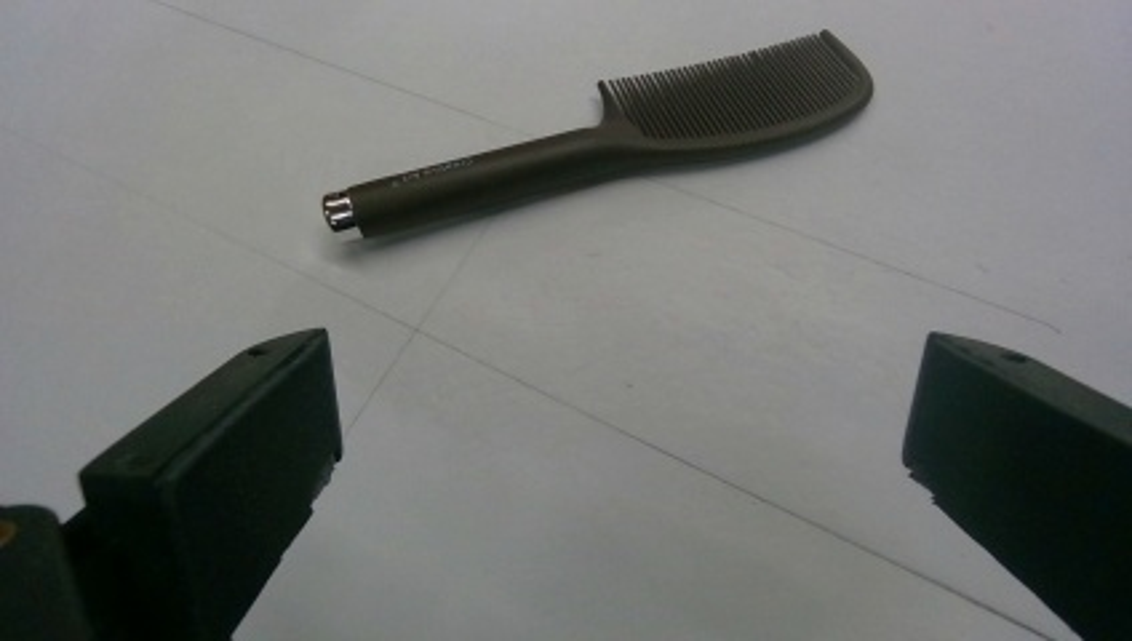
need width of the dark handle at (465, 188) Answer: Roughly 2.0 centimeters.
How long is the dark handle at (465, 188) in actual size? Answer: Looks like 10.0 centimeters.
